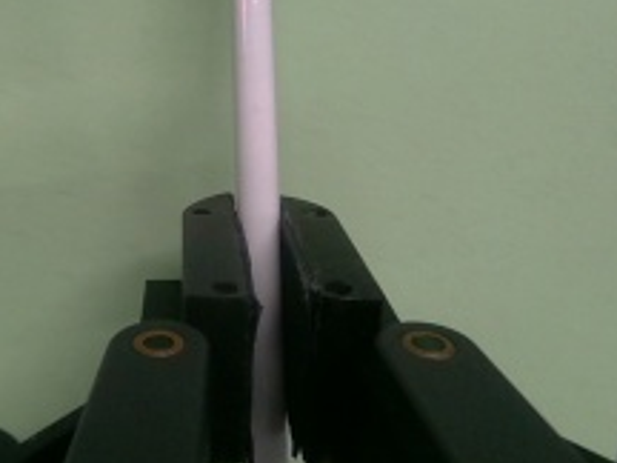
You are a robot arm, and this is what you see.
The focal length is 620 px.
Question: Where along the depth axis is the spot at pixel column 515, row 181, counting from the camera?
[a] 157 mm
[b] 105 mm
[c] 350 mm
[d] 235 mm
Answer: [a] 157 mm

Question: Using depth, how far is the spot at pixel column 492, row 115 from the spot at pixel column 361, row 307?
[a] 62 mm
[b] 92 mm
Answer: [b] 92 mm

Question: If you measured straight from the spot at pixel column 389, row 290 to the spot at pixel column 438, row 330 with a ruler, what would you get?
[a] 14 mm
[b] 105 mm
[c] 27 mm
[d] 54 mm
Answer: [d] 54 mm

Question: The spot at pixel column 389, row 290 — depth?
[a] 84 mm
[b] 217 mm
[c] 52 mm
[d] 135 mm
Answer: [d] 135 mm

Question: Which of these two is further from the camera: the spot at pixel column 492, row 115, the spot at pixel column 438, row 330?
[a] the spot at pixel column 438, row 330
[b] the spot at pixel column 492, row 115
Answer: [b] the spot at pixel column 492, row 115

